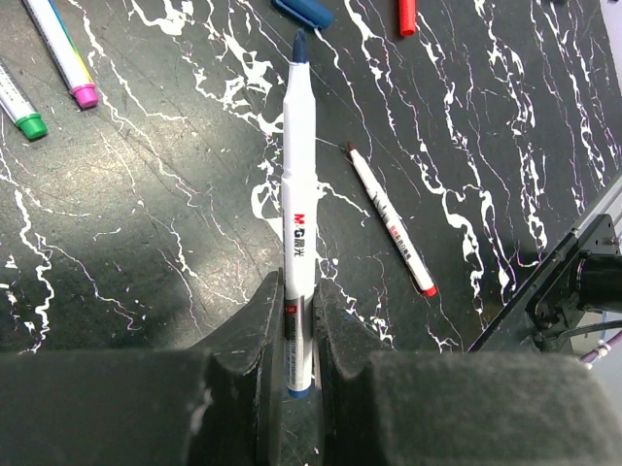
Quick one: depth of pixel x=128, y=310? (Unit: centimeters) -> It's roughly 19.1 cm from the lens.
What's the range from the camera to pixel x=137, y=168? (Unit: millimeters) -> It's roughly 194 mm from the lens.
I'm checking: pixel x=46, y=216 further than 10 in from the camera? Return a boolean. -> false
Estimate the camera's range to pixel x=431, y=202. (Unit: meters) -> The depth is 0.307 m.
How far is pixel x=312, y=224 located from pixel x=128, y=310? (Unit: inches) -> About 5.1 in, straight-line.
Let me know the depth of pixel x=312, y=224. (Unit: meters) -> Around 0.110 m.
